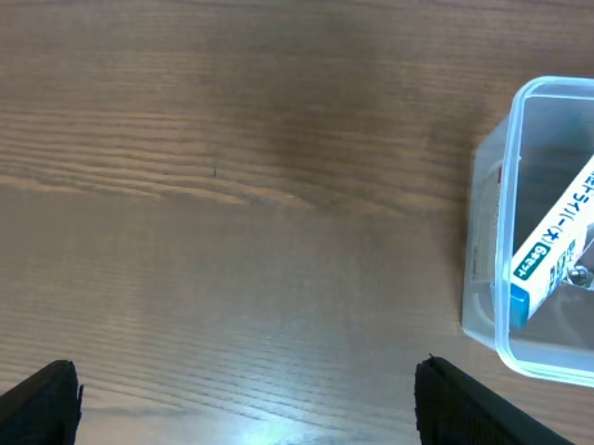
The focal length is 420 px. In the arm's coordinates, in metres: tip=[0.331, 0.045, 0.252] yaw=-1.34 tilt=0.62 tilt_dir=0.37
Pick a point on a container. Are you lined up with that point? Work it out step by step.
Container: pixel (589, 342)
Where the gripper would land if lowered straight down: (291, 320)
Offset right in the picture ~ 0.237 m
Offset up in the picture ~ -0.016 m
Picture right, in the arm's axes = (cos(yaw), sin(yaw)) = (cos(-1.34), sin(-1.34)) = (0.229, -0.973)
Picture up, in the arm's axes = (-sin(yaw), cos(yaw)) = (0.973, 0.229)
Move = offset right * picture right + offset up * picture up = 0.237 * (0.229, -0.973) + (-0.016) * (0.973, 0.229) = (0.039, -0.234) m
Goal = tip + move = (0.331, 0.045) + (0.039, -0.234) = (0.370, -0.189) m
Distance to move = sqrt(0.039**2 + (-0.234)**2) = 0.237 m
Lined up (within 0.02 m)? 0.237 >= 0.02, so no
